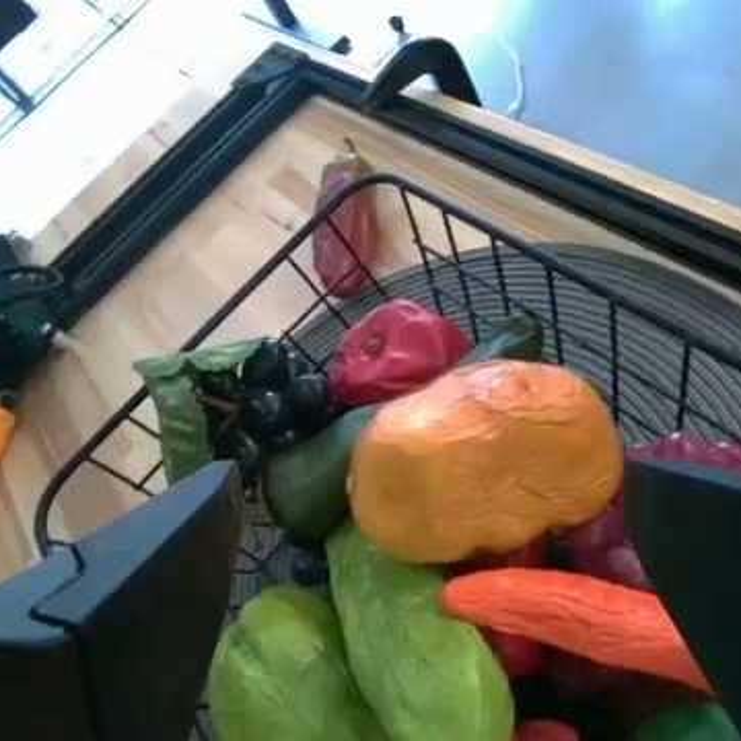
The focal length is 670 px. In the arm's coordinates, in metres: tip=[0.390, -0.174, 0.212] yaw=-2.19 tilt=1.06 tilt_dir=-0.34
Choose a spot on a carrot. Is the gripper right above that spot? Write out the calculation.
Carrot: pixel (604, 620)
Where the gripper would land: (581, 645)
Error right in the picture ~ 0.008 m
Error up in the picture ~ 0.006 m
Picture right, in the arm's axes = (cos(yaw), sin(yaw)) = (cos(-2.19), sin(-2.19)) = (-0.580, -0.814)
Picture up, in the arm's axes = (-sin(yaw), cos(yaw)) = (0.814, -0.580)
Move = error right * picture right + error up * picture up = 0.008 * (-0.580, -0.814) + 0.006 * (0.814, -0.580) = (0.000, -0.010) m
New position = tip + move = (0.390, -0.174) + (0.000, -0.010) = (0.390, -0.184) m
Distance to move = sqrt(0.000**2 + (-0.010)**2) = 0.010 m
Lined up (within 0.02 m)? 0.010 < 0.02, so yes
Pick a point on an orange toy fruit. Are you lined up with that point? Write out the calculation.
Orange toy fruit: pixel (486, 455)
Where the gripper would land: (581, 645)
Error right in the picture ~ -0.013 m
Error up in the picture ~ 0.049 m
Picture right, in the arm's axes = (cos(yaw), sin(yaw)) = (cos(-2.19), sin(-2.19)) = (-0.580, -0.814)
Picture up, in the arm's axes = (-sin(yaw), cos(yaw)) = (0.814, -0.580)
Move = error right * picture right + error up * picture up = -0.013 * (-0.580, -0.814) + 0.049 * (0.814, -0.580) = (0.047, -0.018) m
New position = tip + move = (0.390, -0.174) + (0.047, -0.018) = (0.437, -0.192) m
Distance to move = sqrt(0.047**2 + (-0.018)**2) = 0.050 m
Lined up (within 0.02 m)? 0.050 >= 0.02, so no
